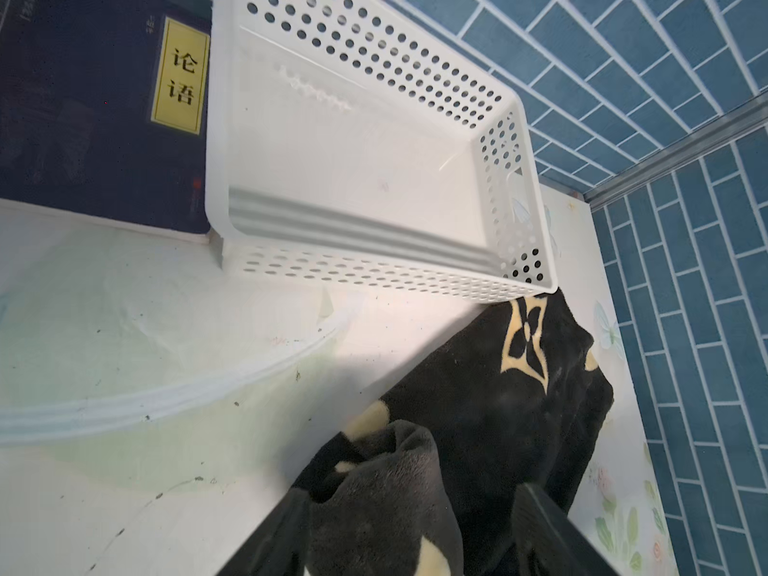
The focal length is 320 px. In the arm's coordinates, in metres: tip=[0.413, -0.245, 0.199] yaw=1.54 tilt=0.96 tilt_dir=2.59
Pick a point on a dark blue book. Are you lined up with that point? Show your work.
Dark blue book: at (62, 124)
Going straight down, the gripper lands at: (270, 440)
Error right in the image ≈ -0.155 m
Error up in the image ≈ 0.186 m
Image right, in the arm's axes = (cos(yaw), sin(yaw)) = (cos(1.54), sin(1.54)) = (0.031, 1.000)
Image up, in the arm's axes = (-sin(yaw), cos(yaw)) = (-1.000, 0.031)
Move = error right × image right + error up × image up = -0.155 × (0.031, 1.000) + 0.186 × (-1.000, 0.031) = (-0.191, -0.149) m
New position = tip + move = (0.413, -0.245) + (-0.191, -0.149) = (0.222, -0.394) m
Distance to move = √((-0.191)² + (-0.149)²) = 0.242 m
Lined up (within 0.02 m)? 0.242 ≥ 0.02, so no
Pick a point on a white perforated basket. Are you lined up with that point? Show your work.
White perforated basket: at (361, 235)
Going straight down, the gripper lands at: (270, 440)
Error right in the image ≈ 0.059 m
Error up in the image ≈ 0.174 m
Image right, in the arm's axes = (cos(yaw), sin(yaw)) = (cos(1.54), sin(1.54)) = (0.031, 1.000)
Image up, in the arm's axes = (-sin(yaw), cos(yaw)) = (-1.000, 0.031)
Move = error right × image right + error up × image up = 0.059 × (0.031, 1.000) + 0.174 × (-1.000, 0.031) = (-0.172, 0.064) m
New position = tip + move = (0.413, -0.245) + (-0.172, 0.064) = (0.241, -0.181) m
Distance to move = √((-0.172)² + 0.064²) = 0.184 m
Lined up (within 0.02 m)? 0.184 ≥ 0.02, so no
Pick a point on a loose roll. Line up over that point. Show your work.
Loose roll: at (388, 498)
Going straight down, the gripper lands at: (270, 440)
Error right in the image ≈ 0.050 m
Error up in the image ≈ -0.027 m
Image right, in the arm's axes = (cos(yaw), sin(yaw)) = (cos(1.54), sin(1.54)) = (0.031, 1.000)
Image up, in the arm's axes = (-sin(yaw), cos(yaw)) = (-1.000, 0.031)
Move = error right × image right + error up × image up = 0.050 × (0.031, 1.000) + (-0.027) × (-1.000, 0.031) = (0.029, 0.049) m
New position = tip + move = (0.413, -0.245) + (0.029, 0.049) = (0.442, -0.196) m
Distance to move = √(0.029² + 0.049²) = 0.057 m
Already lined up (within 0.02 m)? 0.057 ≥ 0.02, so no
